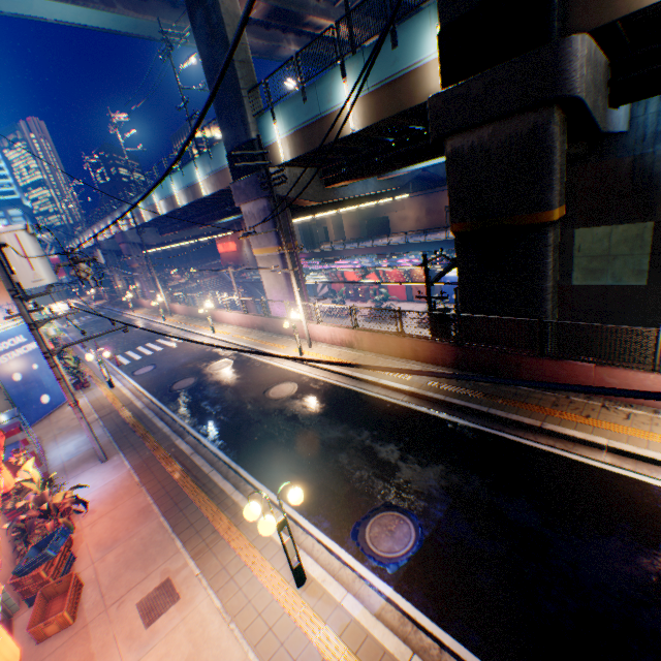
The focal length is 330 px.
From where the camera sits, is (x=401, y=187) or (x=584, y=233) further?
(x=401, y=187)

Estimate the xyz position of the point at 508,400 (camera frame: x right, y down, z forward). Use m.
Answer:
(5.45, 2.13, 10.11)

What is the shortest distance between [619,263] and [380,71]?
1472 centimetres

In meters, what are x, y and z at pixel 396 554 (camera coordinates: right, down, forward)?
(1.32, 4.51, 6.67)

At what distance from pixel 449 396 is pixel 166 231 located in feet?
139

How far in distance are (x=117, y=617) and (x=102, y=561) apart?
5.63 feet

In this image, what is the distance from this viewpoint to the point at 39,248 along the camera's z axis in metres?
9.10

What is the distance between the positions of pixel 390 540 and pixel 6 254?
11.9 m

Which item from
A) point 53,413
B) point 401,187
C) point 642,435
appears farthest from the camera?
point 401,187

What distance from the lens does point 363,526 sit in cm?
739

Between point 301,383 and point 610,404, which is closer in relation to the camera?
point 610,404

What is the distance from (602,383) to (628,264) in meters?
11.2

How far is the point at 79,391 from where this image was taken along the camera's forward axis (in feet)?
60.1

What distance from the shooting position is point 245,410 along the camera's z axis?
519 inches

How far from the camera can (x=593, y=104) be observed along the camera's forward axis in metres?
9.75

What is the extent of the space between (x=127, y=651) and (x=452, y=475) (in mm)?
7313

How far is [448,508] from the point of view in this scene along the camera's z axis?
7.37 m

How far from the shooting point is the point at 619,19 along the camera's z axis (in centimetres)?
805

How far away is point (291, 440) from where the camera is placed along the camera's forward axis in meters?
10.8

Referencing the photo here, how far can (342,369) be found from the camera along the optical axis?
14344 millimetres

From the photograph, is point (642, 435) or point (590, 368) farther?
point (590, 368)

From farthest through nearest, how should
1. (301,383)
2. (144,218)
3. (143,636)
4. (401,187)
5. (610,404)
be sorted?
(144,218) > (401,187) > (301,383) > (610,404) > (143,636)

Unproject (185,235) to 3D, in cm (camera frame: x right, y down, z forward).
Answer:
(-2020, -1315, 4600)
